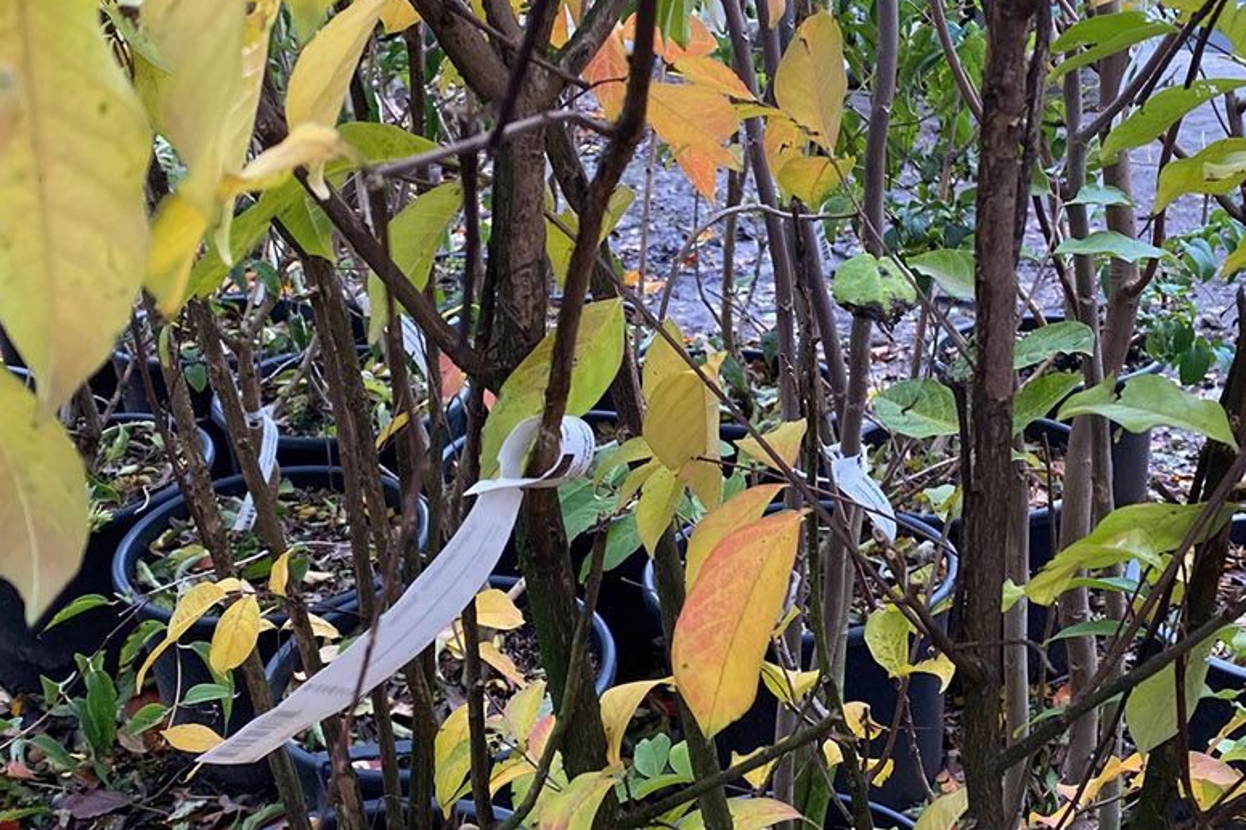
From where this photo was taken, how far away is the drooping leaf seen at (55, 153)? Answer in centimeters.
29.3
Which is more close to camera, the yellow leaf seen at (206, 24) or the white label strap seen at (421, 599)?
yellow leaf
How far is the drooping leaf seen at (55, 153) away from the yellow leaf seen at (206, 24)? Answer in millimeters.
38
